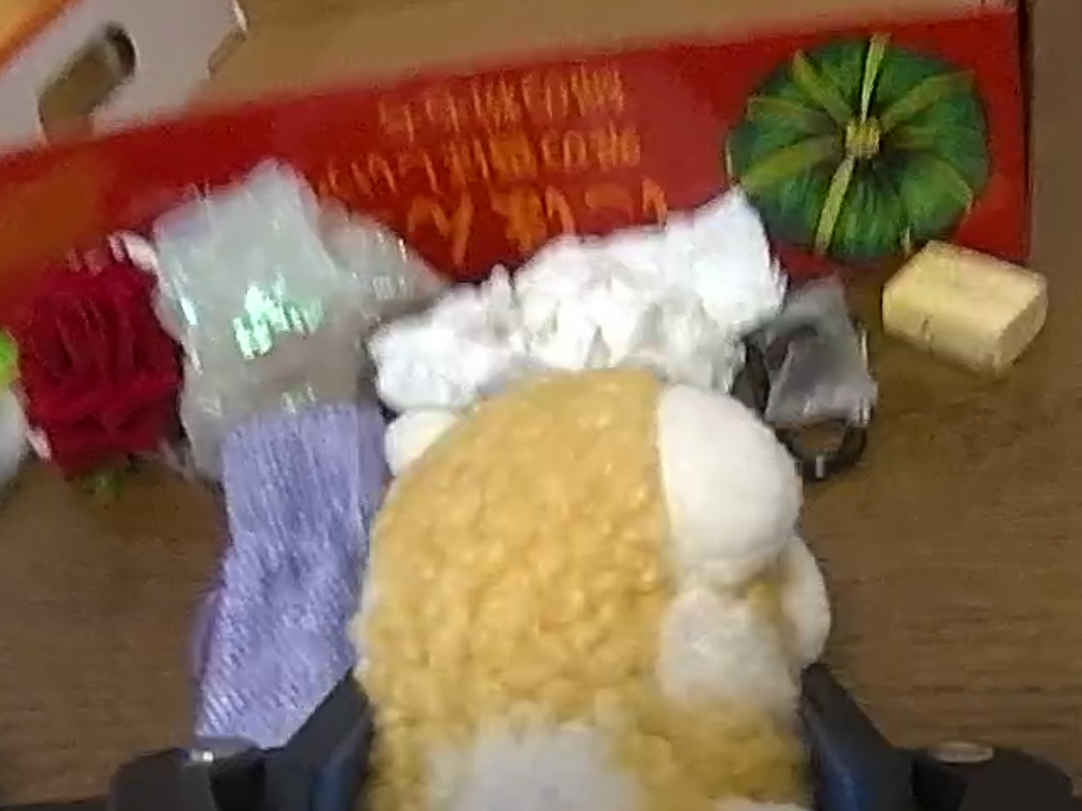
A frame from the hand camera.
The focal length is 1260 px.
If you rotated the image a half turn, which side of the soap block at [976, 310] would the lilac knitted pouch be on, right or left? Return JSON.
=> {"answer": "right"}
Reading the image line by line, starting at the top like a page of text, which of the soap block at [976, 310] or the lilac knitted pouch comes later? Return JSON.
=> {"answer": "the lilac knitted pouch"}
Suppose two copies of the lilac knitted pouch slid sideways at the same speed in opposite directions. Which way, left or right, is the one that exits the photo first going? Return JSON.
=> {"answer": "left"}
